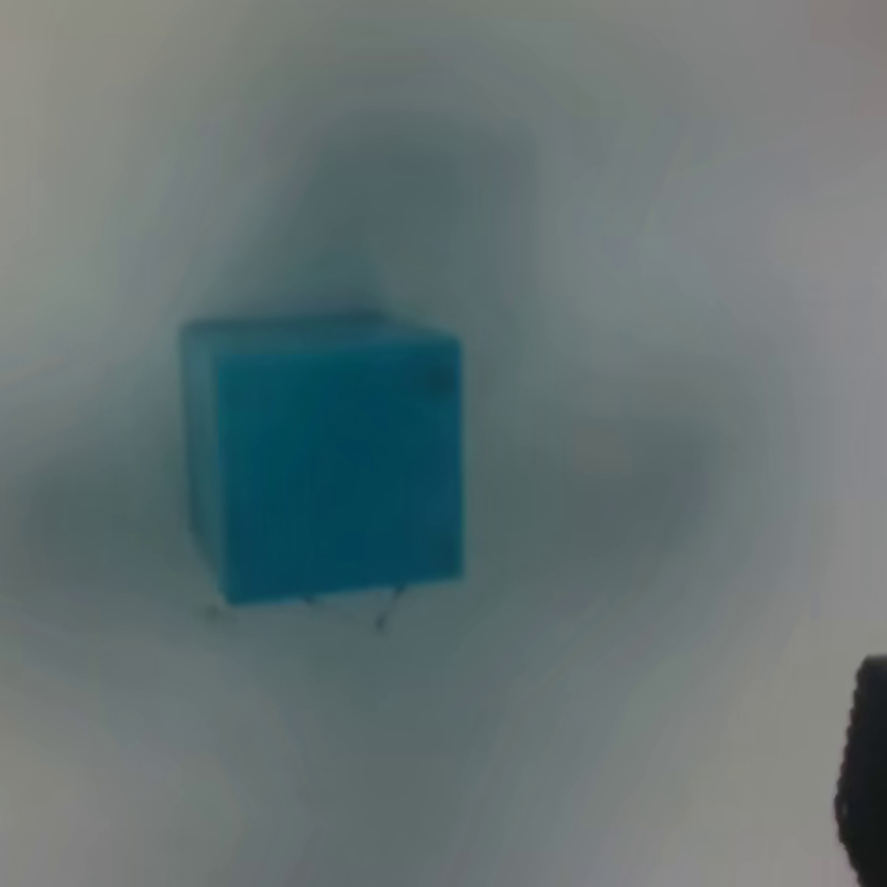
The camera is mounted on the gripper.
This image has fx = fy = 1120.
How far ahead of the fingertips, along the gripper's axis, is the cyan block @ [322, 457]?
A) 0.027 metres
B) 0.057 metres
B) 0.057 metres
